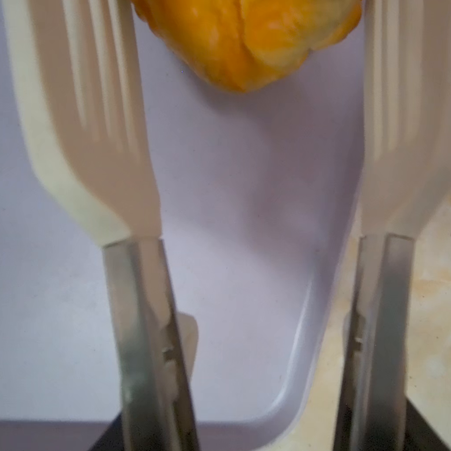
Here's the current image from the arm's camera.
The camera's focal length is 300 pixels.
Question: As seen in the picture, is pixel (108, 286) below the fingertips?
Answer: No.

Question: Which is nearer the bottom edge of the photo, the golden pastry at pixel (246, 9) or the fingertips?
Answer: The fingertips are closer to the bottom edge than the golden pastry at pixel (246, 9).

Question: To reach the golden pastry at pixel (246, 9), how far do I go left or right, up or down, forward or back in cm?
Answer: That's 0.3 cm left, 9.4 cm up and 2.7 cm forward.

